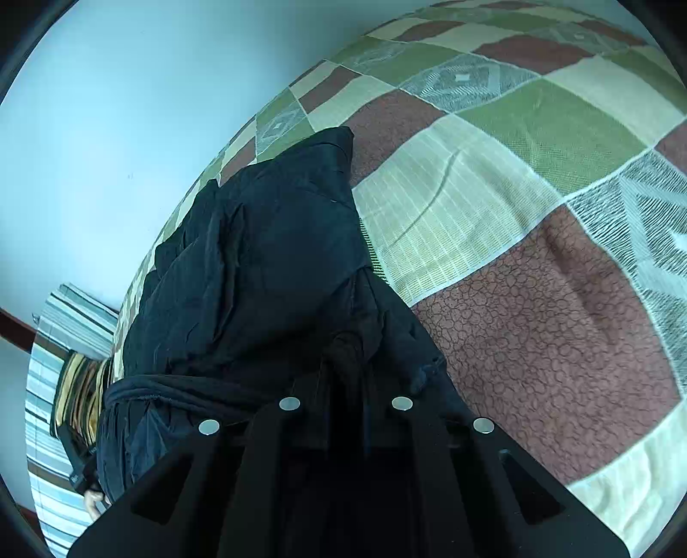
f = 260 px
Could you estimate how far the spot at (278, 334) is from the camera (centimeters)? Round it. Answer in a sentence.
The distance from the camera to the spot at (278, 334) is 14 cm.

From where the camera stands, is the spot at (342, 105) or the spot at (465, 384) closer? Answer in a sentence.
In the comparison between the spot at (342, 105) and the spot at (465, 384), the closer to the camera is the spot at (465, 384).

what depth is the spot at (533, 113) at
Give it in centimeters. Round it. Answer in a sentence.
The camera is separated from the spot at (533, 113) by 11 cm.

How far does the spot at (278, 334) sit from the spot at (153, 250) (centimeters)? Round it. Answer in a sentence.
The direct distance between the spot at (153, 250) and the spot at (278, 334) works out to 75 cm.

